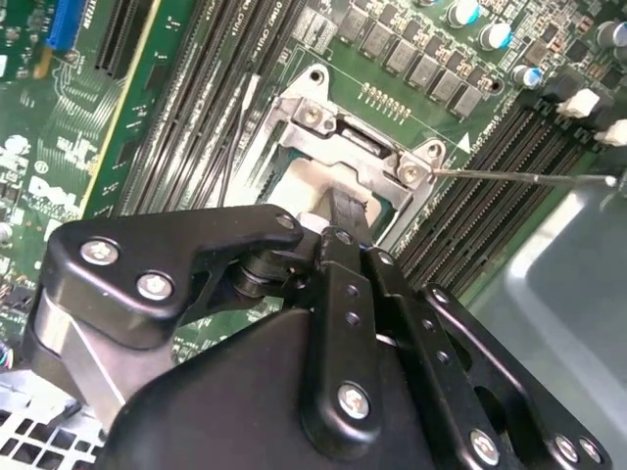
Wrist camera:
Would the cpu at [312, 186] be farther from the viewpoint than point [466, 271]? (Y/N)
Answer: N
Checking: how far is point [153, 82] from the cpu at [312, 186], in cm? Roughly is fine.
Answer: about 7 centimeters
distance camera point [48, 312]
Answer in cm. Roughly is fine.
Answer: about 7 centimeters
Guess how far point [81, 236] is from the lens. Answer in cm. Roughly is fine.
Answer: about 7 centimeters
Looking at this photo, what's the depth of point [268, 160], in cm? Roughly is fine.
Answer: about 16 centimeters
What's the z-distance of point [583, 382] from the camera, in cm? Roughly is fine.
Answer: about 13 centimeters
